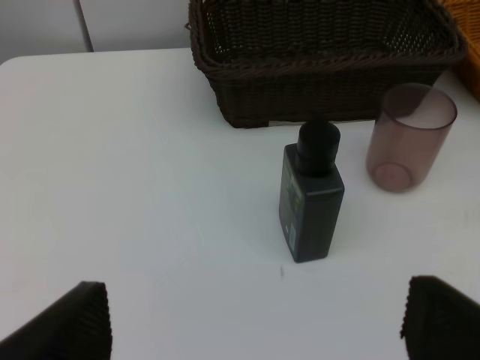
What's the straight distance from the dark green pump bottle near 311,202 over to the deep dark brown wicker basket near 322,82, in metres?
0.182 m
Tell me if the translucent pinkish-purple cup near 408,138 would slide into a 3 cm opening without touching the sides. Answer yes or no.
No
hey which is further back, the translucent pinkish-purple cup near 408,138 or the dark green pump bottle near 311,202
The translucent pinkish-purple cup sits farther back.
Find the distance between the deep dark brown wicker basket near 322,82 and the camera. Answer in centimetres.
49.1 cm or so.
